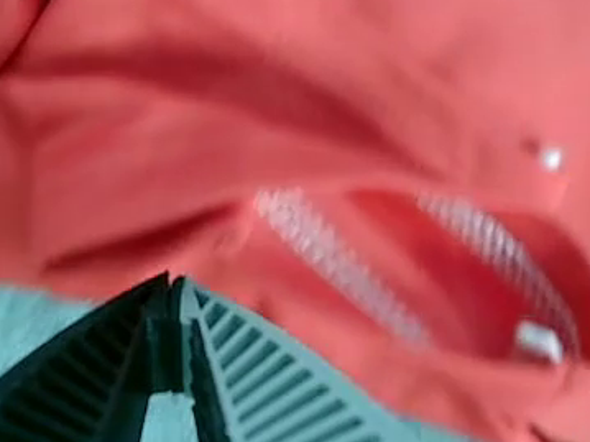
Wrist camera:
How far away from the viewer does the point at (235, 327) sit (cm)? Leave out the unit. 11.1
distance from camera to the point at (56, 424) (cm)? Leave out the unit. 9.0
What is the depth value of the point at (584, 166) (cm)? Leave out the unit. 17.2
From where this photo was taken, how far away is the point at (561, 84) (cm)? Leave out the unit. 16.8
how far away is the point at (56, 424) from the point at (584, 166)
Give it in cm. Leave out the unit. 12.8
does the point at (584, 128) sit closer to the lens than the point at (124, 382) does
True or false? False
